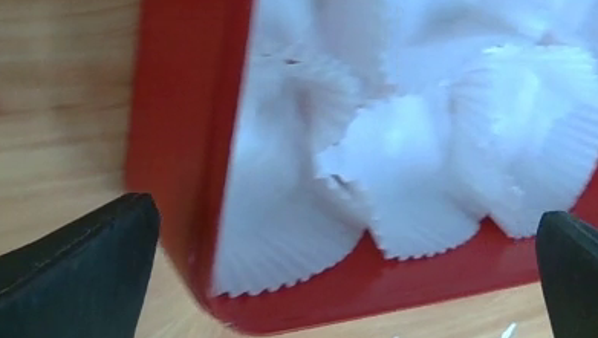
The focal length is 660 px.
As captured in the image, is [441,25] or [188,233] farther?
[441,25]

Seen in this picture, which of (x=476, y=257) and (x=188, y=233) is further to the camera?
(x=476, y=257)

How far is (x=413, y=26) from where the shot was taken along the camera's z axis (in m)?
0.19

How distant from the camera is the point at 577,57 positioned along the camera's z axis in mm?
227

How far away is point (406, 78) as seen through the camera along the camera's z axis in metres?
0.19

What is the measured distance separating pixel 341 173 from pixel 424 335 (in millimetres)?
128

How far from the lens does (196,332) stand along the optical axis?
0.758ft

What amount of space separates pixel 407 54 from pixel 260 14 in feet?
0.14

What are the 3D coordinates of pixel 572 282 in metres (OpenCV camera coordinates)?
(0.051, 0.021, 0.121)

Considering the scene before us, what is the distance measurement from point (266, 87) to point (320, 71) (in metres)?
0.02

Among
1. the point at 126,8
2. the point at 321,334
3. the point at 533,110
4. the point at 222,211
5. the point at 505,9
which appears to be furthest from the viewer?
the point at 321,334

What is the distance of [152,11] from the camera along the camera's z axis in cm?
16.5

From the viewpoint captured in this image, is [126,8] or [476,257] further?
[476,257]

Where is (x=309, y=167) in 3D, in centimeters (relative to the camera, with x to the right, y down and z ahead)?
(0.4, -0.1, 20.0)

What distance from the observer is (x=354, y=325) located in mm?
269

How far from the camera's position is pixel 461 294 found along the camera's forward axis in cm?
19.8

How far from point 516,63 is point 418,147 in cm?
4.6

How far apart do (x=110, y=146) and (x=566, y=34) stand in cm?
16.1

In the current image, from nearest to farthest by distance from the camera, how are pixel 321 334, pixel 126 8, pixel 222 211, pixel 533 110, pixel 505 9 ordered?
pixel 222 211
pixel 126 8
pixel 505 9
pixel 533 110
pixel 321 334

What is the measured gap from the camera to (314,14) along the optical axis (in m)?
0.18

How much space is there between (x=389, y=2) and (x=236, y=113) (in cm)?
6.3

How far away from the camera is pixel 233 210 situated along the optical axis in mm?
192

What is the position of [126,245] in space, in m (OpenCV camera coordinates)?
(-0.034, 0.015, 0.134)
